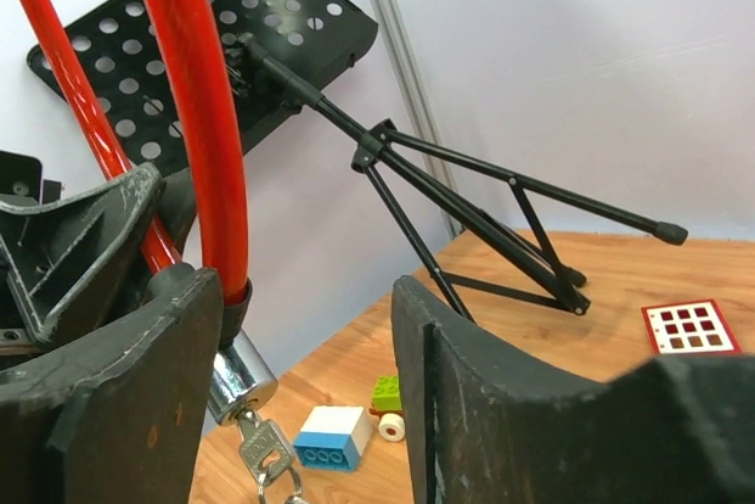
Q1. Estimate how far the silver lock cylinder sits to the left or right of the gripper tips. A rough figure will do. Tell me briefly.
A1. 2cm left to line up with the silver lock cylinder.

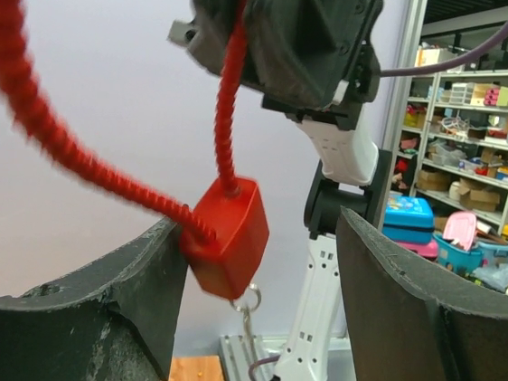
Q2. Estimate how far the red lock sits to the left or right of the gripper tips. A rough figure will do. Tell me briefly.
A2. 1cm left to line up with the red lock.

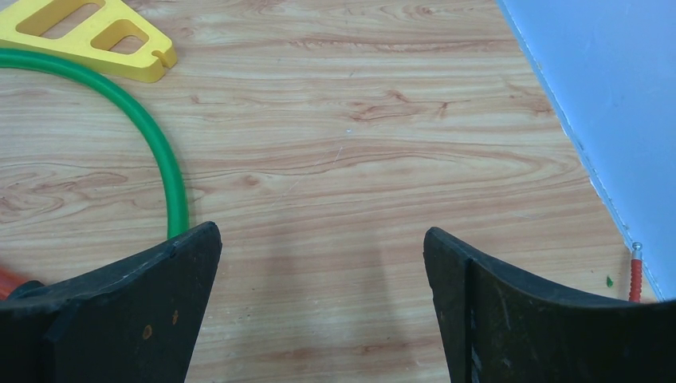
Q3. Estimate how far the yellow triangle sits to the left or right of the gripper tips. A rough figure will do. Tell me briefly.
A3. 18cm left to line up with the yellow triangle.

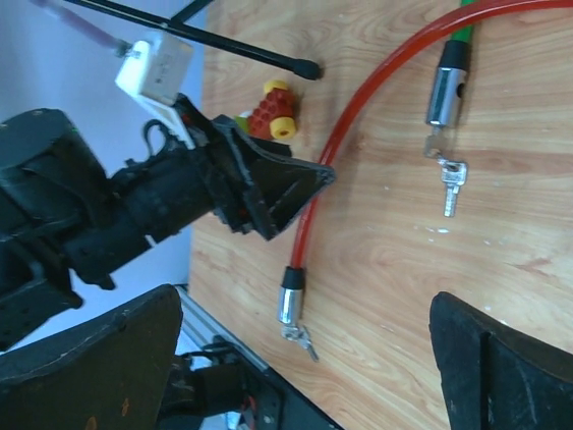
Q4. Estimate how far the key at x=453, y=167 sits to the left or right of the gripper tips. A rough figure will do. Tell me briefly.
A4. 10cm right to line up with the key at x=453, y=167.

